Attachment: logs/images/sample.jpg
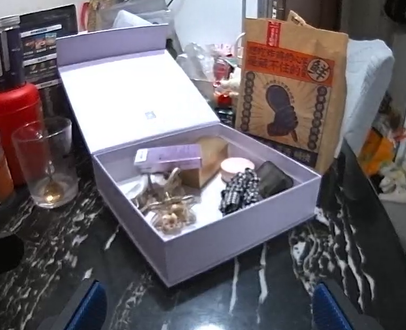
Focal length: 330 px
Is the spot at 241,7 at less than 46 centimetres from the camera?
No
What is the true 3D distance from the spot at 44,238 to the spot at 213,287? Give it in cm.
About 22.0 centimetres
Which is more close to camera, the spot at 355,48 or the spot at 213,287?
The spot at 213,287
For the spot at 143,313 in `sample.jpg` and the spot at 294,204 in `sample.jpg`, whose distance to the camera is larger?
The spot at 294,204 in `sample.jpg`
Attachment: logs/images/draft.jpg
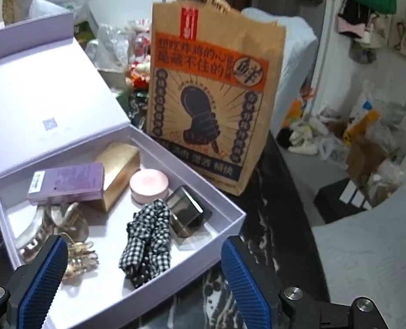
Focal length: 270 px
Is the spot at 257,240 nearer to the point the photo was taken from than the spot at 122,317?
No
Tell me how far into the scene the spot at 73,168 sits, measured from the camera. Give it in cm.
About 29.1 centimetres
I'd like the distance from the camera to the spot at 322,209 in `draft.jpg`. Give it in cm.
About 133.1 centimetres
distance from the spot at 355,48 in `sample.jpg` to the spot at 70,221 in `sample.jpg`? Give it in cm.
About 87.1 centimetres
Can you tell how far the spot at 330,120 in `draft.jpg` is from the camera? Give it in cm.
About 192.7 centimetres
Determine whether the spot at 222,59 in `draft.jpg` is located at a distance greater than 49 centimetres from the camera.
No
